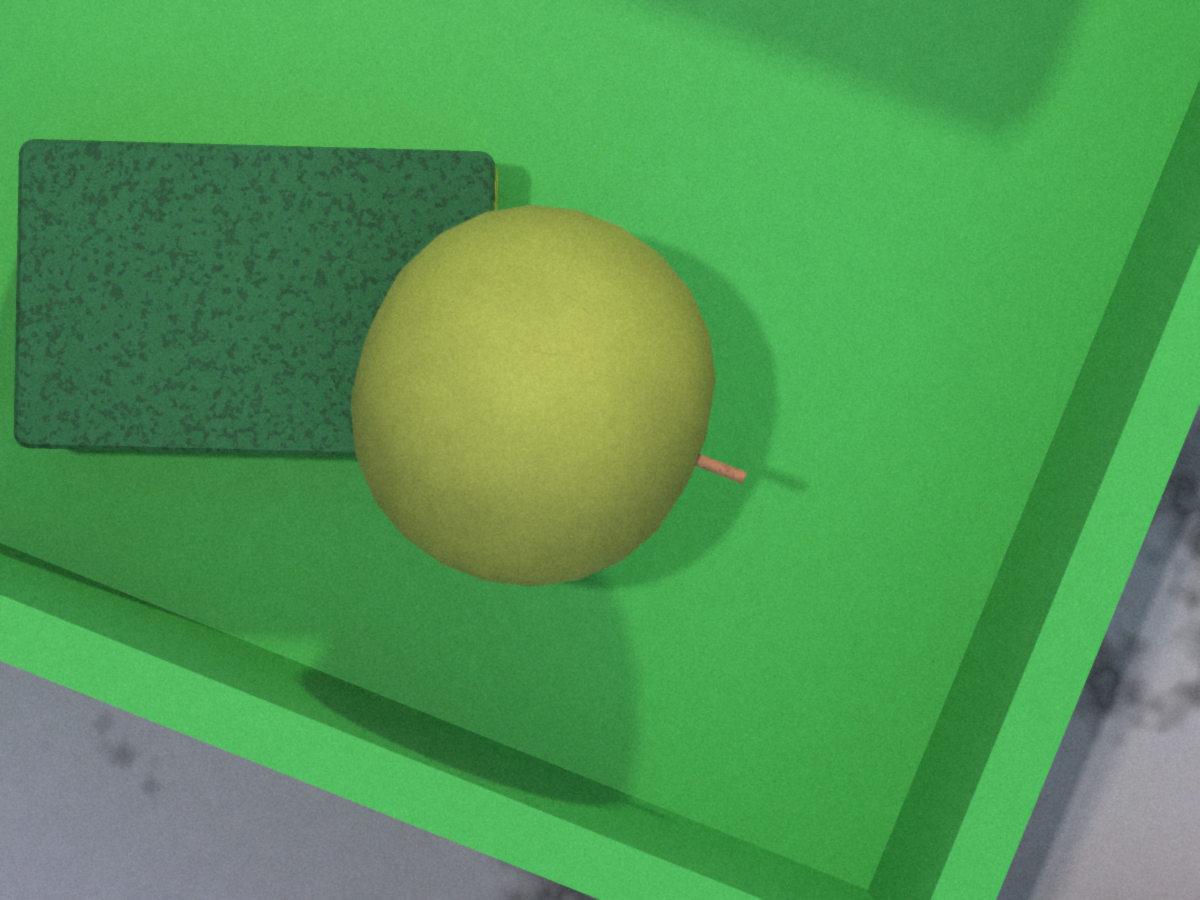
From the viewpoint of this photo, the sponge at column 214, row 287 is 61.3 cm away.
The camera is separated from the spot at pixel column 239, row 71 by 65.1 cm.
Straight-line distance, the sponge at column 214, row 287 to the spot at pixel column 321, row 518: 6.7 cm.
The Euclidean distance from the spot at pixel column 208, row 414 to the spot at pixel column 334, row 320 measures 3.3 cm.
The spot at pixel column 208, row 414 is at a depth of 61.4 cm.
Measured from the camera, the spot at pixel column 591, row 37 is 65.2 cm away.
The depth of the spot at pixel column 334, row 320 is 61.4 cm.
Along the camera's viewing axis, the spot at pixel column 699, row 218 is 65.4 cm out.
